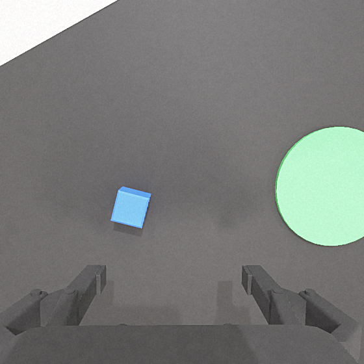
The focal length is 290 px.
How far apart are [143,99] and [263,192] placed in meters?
0.12

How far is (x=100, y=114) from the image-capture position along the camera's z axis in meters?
0.22

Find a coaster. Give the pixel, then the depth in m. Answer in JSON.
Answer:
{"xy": [324, 186], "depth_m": 0.228}

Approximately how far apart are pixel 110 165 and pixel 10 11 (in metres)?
1.05

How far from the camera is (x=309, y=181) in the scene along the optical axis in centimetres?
22.7

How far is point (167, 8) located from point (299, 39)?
0.10m

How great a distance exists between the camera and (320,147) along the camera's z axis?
224mm

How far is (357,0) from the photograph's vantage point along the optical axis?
216mm

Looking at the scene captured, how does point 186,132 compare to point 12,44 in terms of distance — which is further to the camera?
point 12,44

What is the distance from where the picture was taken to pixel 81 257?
231mm

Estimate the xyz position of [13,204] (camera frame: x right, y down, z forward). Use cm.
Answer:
(-12.9, 1.8, 22.4)

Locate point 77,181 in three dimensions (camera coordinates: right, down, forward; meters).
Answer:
(-0.080, 0.000, 0.224)

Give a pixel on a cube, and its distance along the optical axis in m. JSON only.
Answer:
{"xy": [131, 207], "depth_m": 0.205}

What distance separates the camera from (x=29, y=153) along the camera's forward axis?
220mm

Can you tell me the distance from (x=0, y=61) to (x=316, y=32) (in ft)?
3.54

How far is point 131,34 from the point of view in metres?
0.21

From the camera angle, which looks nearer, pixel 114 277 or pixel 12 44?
pixel 114 277

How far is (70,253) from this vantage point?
0.23 meters

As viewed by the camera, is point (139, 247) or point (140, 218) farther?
point (139, 247)
